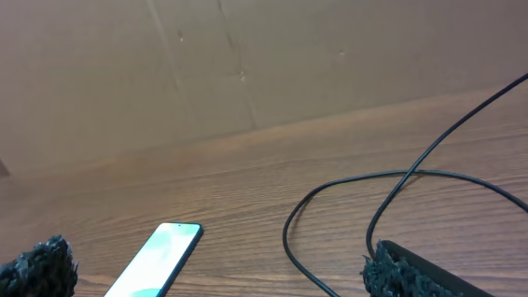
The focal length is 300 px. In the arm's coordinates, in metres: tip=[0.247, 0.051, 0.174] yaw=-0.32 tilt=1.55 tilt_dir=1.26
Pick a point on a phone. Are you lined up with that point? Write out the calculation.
Phone: pixel (133, 295)
Going straight down, the gripper lands: below the image
Gap right in the image: about -0.169 m
Gap up in the image: about 0.156 m
Image right, in the arm's axes = (cos(yaw), sin(yaw)) = (cos(-0.32), sin(-0.32)) = (0.949, -0.315)
Image up, in the arm's axes = (-sin(yaw), cos(yaw)) = (0.315, 0.949)
Move = gap right * image right + gap up * image up = -0.169 * (0.949, -0.315) + 0.156 * (0.315, 0.949) = (-0.111, 0.201) m
Target = tip + move = (0.247, 0.051) + (-0.111, 0.201) = (0.136, 0.252) m
Distance to move = sqrt((-0.111)^2 + 0.201^2) = 0.230 m
Lined up (within 0.02 m)? 0.230 >= 0.02, so no
